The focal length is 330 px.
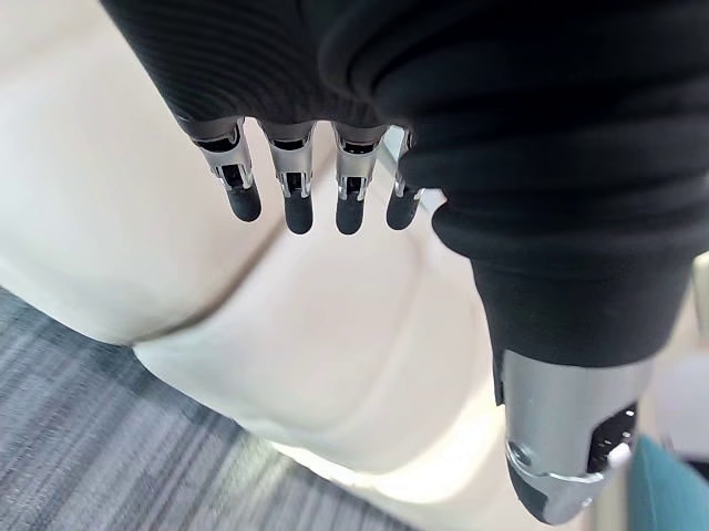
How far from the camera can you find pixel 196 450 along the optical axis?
579 mm

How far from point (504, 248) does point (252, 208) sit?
0.473 feet

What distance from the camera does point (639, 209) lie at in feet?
0.152

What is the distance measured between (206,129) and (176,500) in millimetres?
658

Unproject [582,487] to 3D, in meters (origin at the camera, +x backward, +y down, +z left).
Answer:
(-0.073, 0.046, -0.047)

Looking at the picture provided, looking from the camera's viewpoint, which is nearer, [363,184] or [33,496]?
[363,184]

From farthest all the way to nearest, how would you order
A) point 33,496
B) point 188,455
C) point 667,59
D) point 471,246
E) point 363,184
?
point 188,455 → point 33,496 → point 363,184 → point 471,246 → point 667,59

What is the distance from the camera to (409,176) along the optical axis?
6.3cm

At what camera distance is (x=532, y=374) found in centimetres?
6.5

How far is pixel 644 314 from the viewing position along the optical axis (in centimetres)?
5.3

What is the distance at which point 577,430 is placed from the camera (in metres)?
0.066

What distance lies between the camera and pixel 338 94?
70 millimetres

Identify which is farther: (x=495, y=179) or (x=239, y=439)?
(x=239, y=439)

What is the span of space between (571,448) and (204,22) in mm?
106

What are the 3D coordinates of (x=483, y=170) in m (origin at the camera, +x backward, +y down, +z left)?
(-0.052, -0.016, -0.018)

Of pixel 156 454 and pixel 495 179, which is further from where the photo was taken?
pixel 156 454

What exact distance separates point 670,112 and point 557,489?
0.249 feet

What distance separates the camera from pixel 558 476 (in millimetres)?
73

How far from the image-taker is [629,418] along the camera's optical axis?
0.209 ft

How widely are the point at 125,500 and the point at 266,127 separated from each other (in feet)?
2.102

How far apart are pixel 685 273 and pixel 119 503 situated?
0.694 m

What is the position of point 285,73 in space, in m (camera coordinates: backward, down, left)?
(-0.068, -0.041, 0.016)

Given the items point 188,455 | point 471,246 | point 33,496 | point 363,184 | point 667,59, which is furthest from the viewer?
point 188,455
